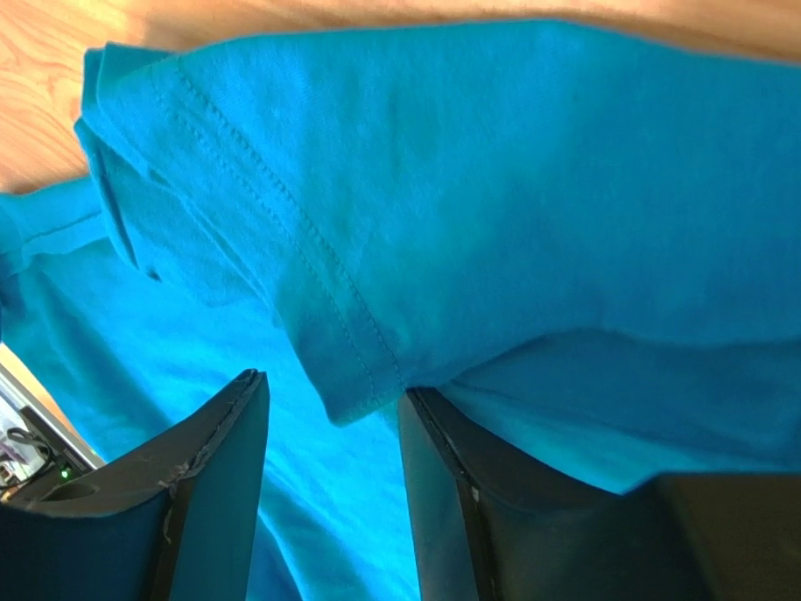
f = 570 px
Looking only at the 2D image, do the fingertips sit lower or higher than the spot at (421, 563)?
Higher
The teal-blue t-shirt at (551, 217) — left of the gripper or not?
No
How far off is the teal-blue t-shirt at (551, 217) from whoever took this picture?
9.8 cm
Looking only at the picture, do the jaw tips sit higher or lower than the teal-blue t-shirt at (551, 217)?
Lower
